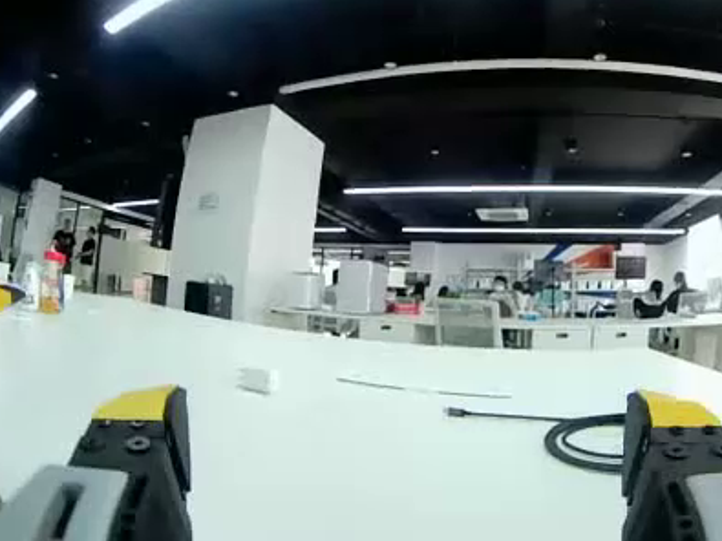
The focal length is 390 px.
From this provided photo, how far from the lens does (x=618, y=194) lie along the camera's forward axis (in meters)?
4.717

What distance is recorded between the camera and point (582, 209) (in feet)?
17.102

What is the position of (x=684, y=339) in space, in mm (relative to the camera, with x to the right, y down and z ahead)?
(2594, 652, 2307)

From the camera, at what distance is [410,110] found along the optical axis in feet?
11.767

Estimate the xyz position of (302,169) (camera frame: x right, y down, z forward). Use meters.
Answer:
(-0.617, -1.036, 3.878)

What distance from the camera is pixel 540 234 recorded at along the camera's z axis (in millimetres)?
5400

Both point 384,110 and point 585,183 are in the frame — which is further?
point 585,183

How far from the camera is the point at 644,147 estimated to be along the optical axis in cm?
344.1

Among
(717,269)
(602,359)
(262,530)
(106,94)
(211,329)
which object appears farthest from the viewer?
(717,269)

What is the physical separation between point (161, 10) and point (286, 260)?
100.40 inches

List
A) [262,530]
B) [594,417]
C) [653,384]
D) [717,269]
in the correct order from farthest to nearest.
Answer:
[717,269] > [653,384] > [594,417] > [262,530]

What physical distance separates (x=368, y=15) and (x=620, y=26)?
1.911 meters

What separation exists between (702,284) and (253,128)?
728.6cm

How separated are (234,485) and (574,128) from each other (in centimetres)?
428.6

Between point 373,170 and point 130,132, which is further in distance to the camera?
point 373,170

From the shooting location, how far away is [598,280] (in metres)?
5.436

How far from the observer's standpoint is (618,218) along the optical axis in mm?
5210

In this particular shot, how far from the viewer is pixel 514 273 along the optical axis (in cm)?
554.9

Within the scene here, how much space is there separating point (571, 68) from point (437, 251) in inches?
146.03

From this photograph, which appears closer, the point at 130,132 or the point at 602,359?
the point at 602,359

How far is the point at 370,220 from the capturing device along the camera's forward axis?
5.589 m

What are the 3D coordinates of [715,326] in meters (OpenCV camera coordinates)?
(2.621, 0.519, 1.972)

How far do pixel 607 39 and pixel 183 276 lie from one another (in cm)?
424.6
